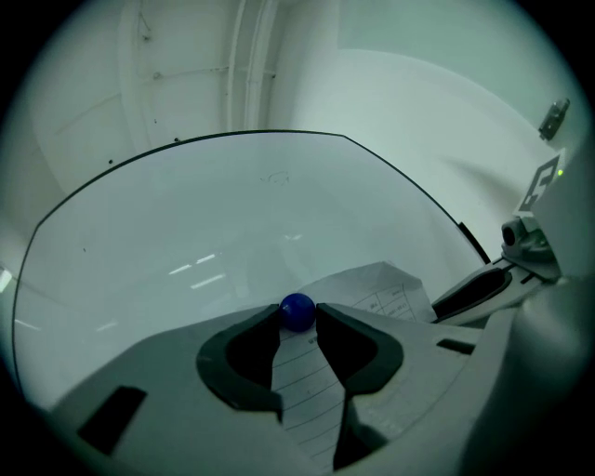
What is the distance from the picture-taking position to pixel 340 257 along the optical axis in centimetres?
14.8

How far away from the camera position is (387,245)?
174 mm

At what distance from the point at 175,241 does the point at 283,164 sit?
0.22 metres

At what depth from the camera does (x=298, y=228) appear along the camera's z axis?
0.526 feet

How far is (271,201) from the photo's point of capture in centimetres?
17.8

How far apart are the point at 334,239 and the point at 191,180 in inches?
8.82

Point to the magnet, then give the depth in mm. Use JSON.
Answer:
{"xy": [297, 311], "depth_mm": 101}

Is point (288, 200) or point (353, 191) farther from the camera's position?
point (353, 191)

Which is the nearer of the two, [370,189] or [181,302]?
[181,302]

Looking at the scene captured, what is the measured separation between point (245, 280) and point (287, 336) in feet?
0.19

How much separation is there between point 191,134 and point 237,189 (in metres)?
2.23

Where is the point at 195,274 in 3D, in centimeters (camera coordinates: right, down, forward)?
(-9.1, 3.3, 10.5)

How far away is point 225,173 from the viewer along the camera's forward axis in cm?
19.8

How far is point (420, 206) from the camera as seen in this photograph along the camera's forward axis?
0.944ft

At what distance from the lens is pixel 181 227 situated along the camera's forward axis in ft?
0.42

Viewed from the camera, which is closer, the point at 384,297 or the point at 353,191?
the point at 384,297

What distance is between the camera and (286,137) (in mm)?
359

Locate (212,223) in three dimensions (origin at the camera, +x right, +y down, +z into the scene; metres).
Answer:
(-0.095, -0.015, 0.140)
